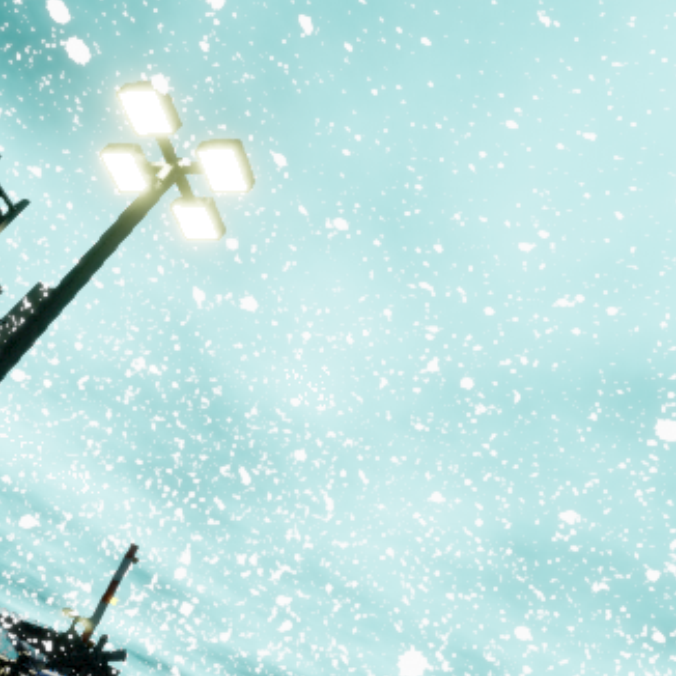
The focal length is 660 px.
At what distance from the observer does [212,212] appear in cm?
1030

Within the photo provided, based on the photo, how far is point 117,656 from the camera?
14.5 meters

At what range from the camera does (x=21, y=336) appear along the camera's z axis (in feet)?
24.9

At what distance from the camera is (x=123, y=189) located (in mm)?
10577

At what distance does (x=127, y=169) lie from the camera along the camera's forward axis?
1021 centimetres

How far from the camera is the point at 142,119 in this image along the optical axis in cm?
942

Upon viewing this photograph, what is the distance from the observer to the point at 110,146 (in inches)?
402
